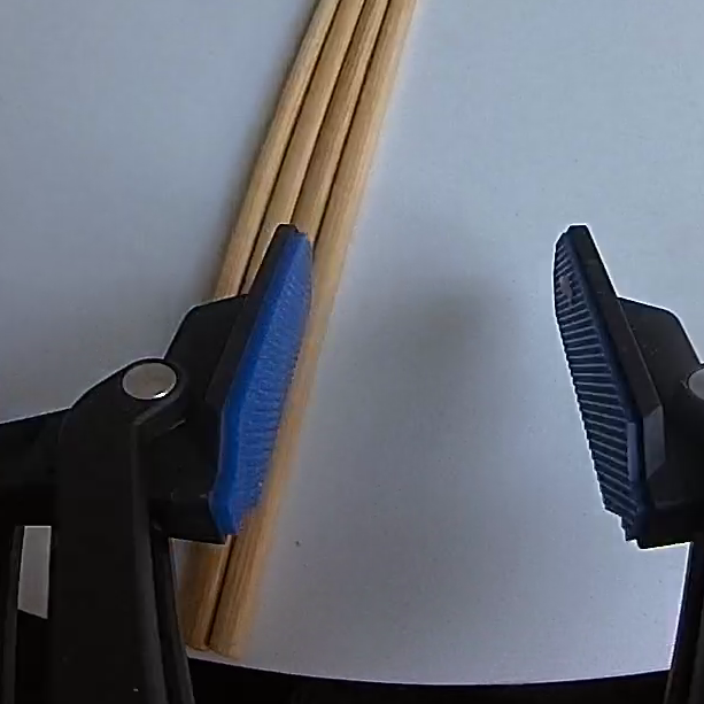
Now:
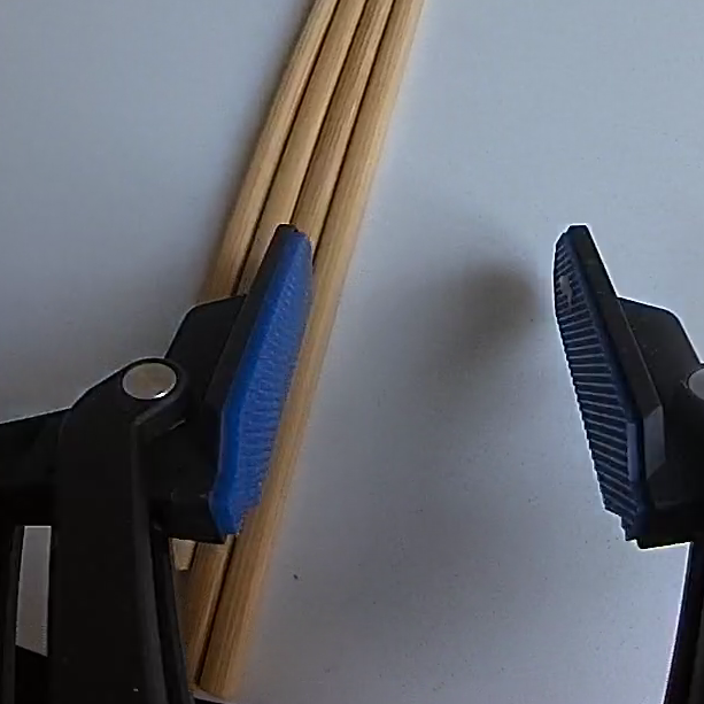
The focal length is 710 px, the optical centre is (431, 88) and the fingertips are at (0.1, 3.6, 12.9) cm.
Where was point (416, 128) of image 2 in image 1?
[409, 132]
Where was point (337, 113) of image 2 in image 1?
[332, 120]
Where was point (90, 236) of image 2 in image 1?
[102, 241]
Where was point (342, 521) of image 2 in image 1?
[342, 500]
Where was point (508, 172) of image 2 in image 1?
[496, 175]
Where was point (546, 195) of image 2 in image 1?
[533, 197]
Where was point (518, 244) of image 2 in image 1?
[513, 242]
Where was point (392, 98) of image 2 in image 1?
[383, 105]
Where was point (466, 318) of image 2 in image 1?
[462, 314]
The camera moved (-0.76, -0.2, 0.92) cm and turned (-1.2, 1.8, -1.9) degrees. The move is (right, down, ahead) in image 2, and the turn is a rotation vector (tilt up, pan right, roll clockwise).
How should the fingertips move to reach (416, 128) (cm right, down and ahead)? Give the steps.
In image 1: (409, 132)
Lens distortion: small
Without the rotation = (409, 132) rotated by (1.2, -1.8, 1.9) degrees = (385, 116)
Parallax in x = 385 − 416 = -31 px
Pixels from centre = 385 − 431 = -46 px
Depth = (focal length × move right − pixels from centre × move ahead) / parallax = (710 × (-0.76) − (-46) × 0.92) / (-31) = (-539.6 − (-42.32)) / (-31) = -497.28 / (-31) = 16.0 cm
Right of the camera = (x − centre x) × depth / focal length = (416 − 431) × 16.0 / 710 = -0.3 cm
Down from the camera = (y − centre y) × depth / focal length = (128 − 88) × 16.0 / 710 = 0.9 cm
Offset = (right, down, depth) − fingertips = (-0.3, 0.9, 16.0) − (0.1, 3.6, 12.9) = (-0.4, -2.7, 3.1) cm
Between the fingers? no
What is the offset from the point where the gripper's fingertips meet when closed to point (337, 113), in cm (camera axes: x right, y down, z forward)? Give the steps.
In image 1: (332, 120)
Lens distortion: small
Without the rotation = (332, 120) rotated by (1.2, -1.8, 1.9) degrees = (308, 102)
Parallax in x = 308 − 337 = -29 px
Pixels from centre = 308 − 431 = -123 px
Depth = (focal length × move right − pixels from centre × move ahead) / parallax = (710 × (-0.76) − (-123) × 0.92) / (-29) = (-539.6 − (-113.16)) / (-29) = -426.44 / (-29) = 14.7 cm
Right of the camera = (x − centre x) × depth / focal length = (337 − 431) × 14.7 / 710 = -1.9 cm
Down from the camera = (y − centre y) × depth / focal length = (113 − 88) × 14.7 / 710 = 0.5 cm
Offset = (right, down, depth) − fingertips = (-1.9, 0.5, 14.7) − (0.1, 3.6, 12.9) = (-2.0, -3.1, 1.8) cm
Between the fingers? no
